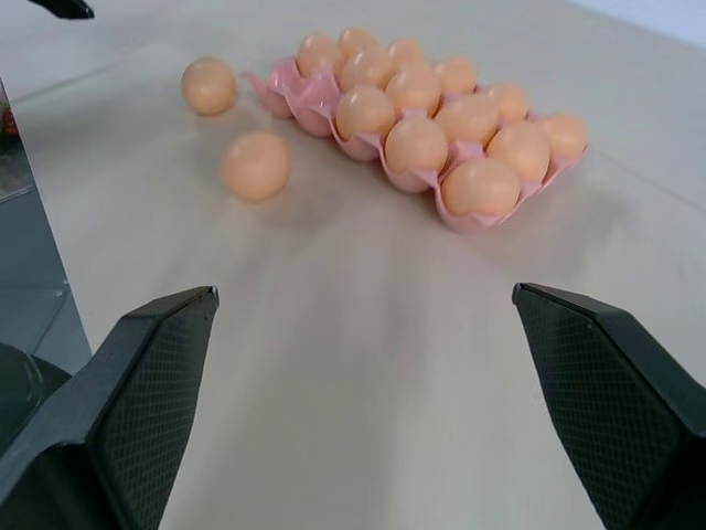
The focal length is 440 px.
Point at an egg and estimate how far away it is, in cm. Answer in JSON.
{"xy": [206, 80], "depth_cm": 32.1}
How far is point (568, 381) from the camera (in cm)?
8.0
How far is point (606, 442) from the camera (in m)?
0.07
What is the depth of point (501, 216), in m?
0.26
